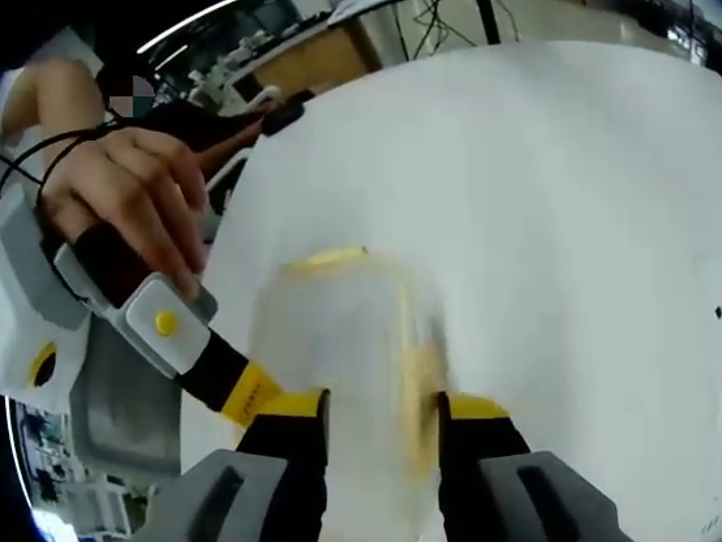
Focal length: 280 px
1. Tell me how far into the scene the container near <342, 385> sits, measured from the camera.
0.205 m
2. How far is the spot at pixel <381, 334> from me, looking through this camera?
0.208 m
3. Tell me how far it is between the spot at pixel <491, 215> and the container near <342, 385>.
0.183 m
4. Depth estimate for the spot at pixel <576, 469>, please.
0.100 m
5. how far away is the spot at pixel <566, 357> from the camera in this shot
0.138 m
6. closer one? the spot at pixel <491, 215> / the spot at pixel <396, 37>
the spot at pixel <491, 215>
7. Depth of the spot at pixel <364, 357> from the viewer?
0.206 m
